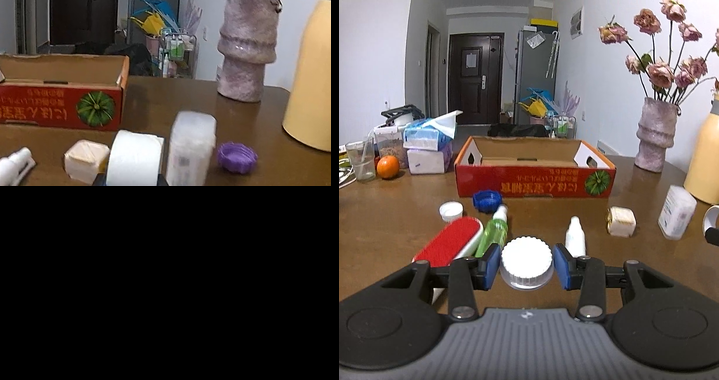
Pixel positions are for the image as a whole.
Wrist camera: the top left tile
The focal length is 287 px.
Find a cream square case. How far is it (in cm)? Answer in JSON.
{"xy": [86, 161], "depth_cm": 31.6}
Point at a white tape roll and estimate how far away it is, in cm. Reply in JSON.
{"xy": [133, 169], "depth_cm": 13.0}
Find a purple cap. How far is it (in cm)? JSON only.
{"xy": [237, 157], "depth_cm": 36.0}
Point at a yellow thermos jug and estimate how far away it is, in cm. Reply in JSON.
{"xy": [329, 67], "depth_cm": 37.3}
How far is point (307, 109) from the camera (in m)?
0.421
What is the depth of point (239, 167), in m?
0.348
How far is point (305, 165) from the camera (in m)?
0.374
